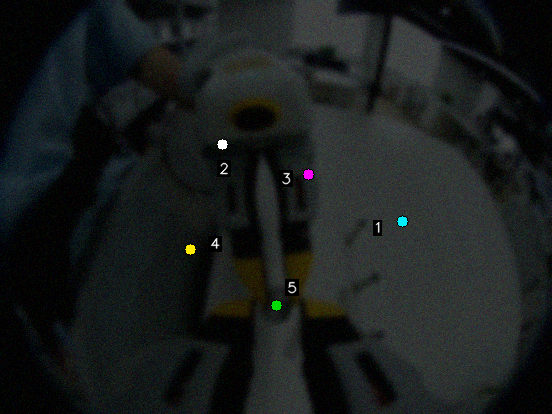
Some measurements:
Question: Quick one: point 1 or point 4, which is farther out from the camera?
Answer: point 1

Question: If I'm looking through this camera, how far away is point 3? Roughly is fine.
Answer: 130 millimeters

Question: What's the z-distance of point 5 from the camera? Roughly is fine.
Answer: 119 millimeters

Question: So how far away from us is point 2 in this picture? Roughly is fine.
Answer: 110 millimeters

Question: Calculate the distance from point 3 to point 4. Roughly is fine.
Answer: 228 millimeters

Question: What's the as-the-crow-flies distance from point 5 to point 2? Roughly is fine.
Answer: 118 millimeters

